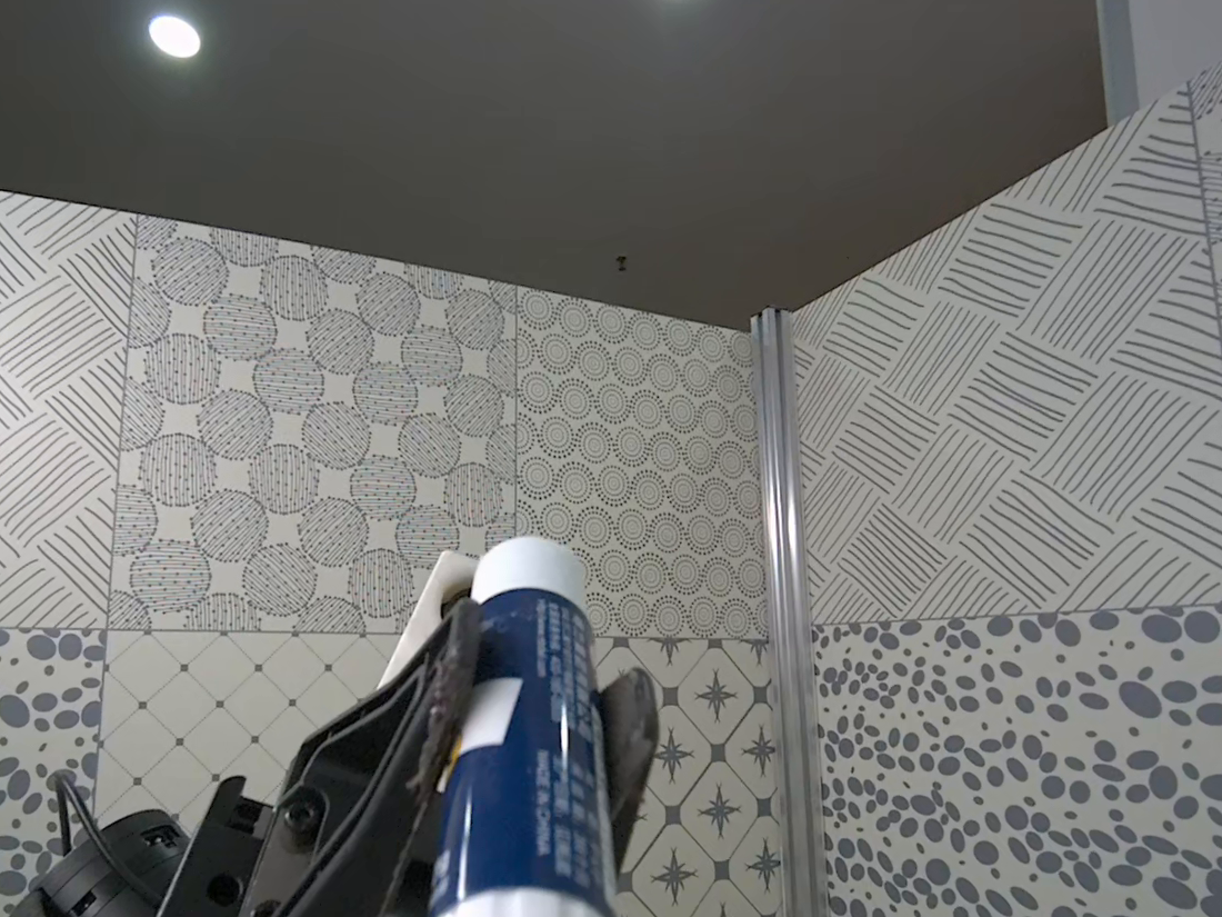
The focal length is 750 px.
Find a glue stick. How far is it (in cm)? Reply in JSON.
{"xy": [522, 776], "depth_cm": 9.9}
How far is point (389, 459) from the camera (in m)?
0.70
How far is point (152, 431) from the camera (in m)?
0.63
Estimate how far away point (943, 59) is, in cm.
201.8
